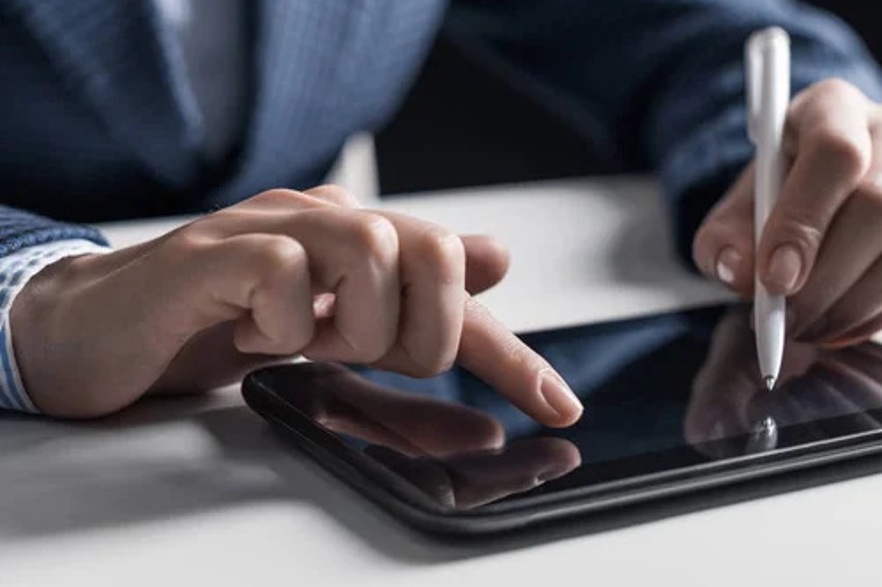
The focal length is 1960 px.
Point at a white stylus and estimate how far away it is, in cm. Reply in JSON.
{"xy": [769, 175], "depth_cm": 77.9}
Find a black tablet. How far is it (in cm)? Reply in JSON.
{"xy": [626, 423], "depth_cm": 65.5}
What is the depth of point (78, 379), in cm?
69.1
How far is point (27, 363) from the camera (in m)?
0.700
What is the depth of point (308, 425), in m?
0.659
